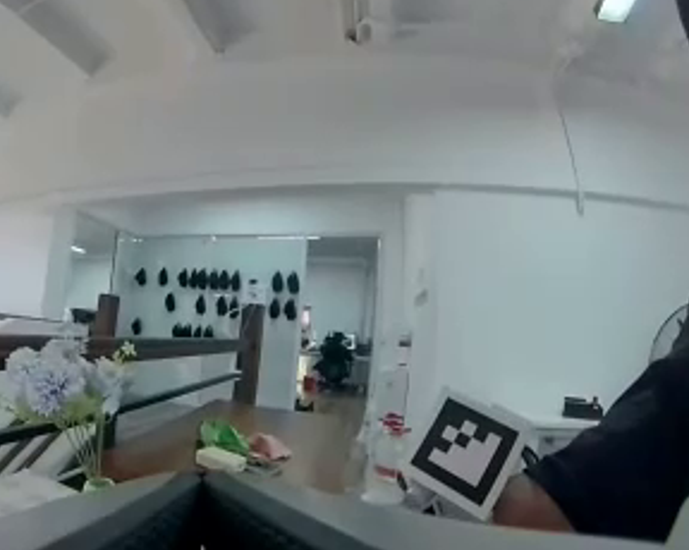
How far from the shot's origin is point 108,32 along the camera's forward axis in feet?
8.077

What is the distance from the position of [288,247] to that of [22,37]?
3702mm

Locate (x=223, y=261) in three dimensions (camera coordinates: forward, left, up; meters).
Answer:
(4.478, 1.516, 0.185)

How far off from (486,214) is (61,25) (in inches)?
150.51

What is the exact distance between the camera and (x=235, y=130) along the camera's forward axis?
2.776m

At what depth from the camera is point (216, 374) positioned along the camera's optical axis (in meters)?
1.943

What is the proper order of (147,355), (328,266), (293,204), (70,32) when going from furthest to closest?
1. (328,266)
2. (293,204)
3. (70,32)
4. (147,355)

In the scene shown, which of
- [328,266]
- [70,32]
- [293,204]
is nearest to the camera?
[70,32]

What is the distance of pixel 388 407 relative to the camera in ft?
10.962

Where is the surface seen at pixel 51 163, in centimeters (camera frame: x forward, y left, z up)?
(280.0, 286.6, 125.1)

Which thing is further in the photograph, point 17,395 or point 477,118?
point 477,118

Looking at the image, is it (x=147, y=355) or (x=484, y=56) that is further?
(x=484, y=56)

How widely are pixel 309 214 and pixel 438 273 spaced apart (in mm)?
2120

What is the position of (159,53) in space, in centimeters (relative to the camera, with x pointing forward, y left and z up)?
(285.5, 157.2, 217.7)

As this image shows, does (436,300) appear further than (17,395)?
Yes

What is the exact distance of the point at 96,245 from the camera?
4.180 m

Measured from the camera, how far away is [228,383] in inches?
85.06

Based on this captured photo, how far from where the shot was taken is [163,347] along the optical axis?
124.7 cm

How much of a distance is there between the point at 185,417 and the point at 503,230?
2.372m

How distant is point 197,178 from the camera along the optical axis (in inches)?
106.79

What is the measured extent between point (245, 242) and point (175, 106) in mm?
2031

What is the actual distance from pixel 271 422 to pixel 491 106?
2.669 meters

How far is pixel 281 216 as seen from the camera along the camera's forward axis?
169.74 inches
